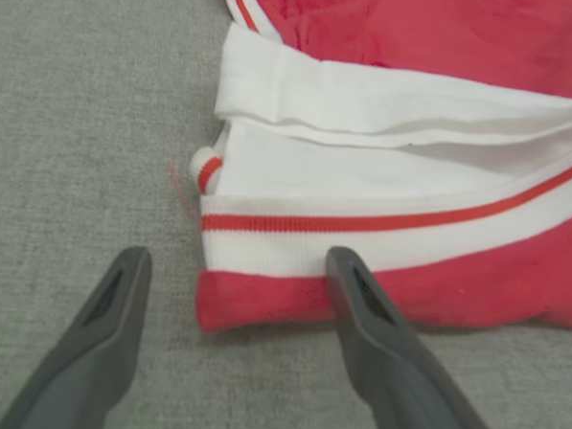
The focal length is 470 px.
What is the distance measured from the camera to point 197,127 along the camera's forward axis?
0.17 metres

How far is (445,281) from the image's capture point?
0.13 m

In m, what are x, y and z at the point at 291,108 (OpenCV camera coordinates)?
(0.001, -0.033, 0.149)

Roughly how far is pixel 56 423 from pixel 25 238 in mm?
74

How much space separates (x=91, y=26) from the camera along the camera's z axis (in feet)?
0.64

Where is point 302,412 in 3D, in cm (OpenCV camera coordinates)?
(0.4, 4.8, 11.2)

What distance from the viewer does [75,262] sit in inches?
4.77

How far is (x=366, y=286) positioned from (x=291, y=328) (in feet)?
0.13

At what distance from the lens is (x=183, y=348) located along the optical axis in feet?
0.38

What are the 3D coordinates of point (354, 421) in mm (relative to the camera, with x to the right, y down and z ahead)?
(17, 51, 114)

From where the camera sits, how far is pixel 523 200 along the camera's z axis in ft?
0.49

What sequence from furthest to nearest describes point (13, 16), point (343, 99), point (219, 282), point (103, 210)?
1. point (13, 16)
2. point (343, 99)
3. point (103, 210)
4. point (219, 282)

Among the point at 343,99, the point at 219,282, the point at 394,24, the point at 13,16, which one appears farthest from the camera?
the point at 394,24

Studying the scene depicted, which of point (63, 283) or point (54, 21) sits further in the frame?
point (54, 21)

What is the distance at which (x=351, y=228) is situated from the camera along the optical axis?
12.1 cm

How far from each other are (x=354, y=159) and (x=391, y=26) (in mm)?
119

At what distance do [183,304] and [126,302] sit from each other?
0.04m

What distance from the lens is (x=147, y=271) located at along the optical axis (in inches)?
3.90

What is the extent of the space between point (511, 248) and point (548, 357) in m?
0.03

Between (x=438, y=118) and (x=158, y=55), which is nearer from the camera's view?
(x=438, y=118)

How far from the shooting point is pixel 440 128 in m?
0.15

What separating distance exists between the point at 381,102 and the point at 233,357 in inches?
3.75
